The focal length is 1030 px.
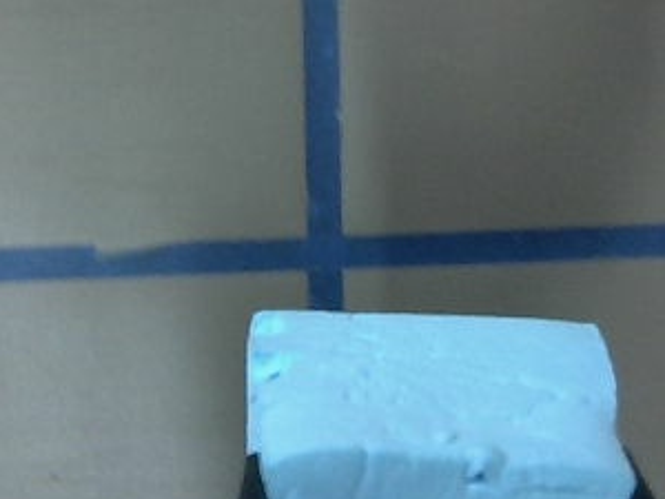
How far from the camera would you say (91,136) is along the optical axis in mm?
282

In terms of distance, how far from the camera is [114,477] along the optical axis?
0.999 ft

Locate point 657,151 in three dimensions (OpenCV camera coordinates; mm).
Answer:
(90, -27, 283)

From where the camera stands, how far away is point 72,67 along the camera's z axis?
278 mm

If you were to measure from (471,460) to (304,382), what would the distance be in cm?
3.2

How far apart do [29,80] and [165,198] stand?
0.159ft

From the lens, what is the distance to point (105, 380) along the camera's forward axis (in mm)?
298

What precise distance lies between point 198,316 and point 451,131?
8.7 centimetres

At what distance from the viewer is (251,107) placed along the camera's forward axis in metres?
0.28

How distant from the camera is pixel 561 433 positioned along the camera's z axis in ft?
0.49

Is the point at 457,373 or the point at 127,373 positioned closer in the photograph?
the point at 457,373

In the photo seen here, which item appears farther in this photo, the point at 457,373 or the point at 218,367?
the point at 218,367

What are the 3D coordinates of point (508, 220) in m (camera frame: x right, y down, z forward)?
(0.049, -0.008, 0.287)

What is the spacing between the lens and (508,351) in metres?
0.18

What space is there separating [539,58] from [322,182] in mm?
69

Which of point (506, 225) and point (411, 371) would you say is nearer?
point (411, 371)

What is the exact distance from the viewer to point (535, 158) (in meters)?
0.28

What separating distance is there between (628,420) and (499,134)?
0.300 ft

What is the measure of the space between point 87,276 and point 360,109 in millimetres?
89

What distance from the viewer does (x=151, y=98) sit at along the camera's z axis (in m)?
0.28

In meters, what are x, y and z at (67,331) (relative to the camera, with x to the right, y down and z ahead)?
(-0.074, 0.023, 0.294)
